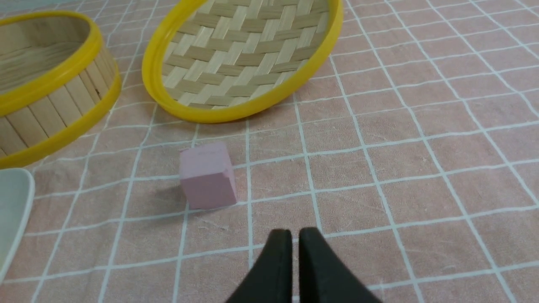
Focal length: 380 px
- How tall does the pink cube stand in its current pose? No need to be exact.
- 3 centimetres.
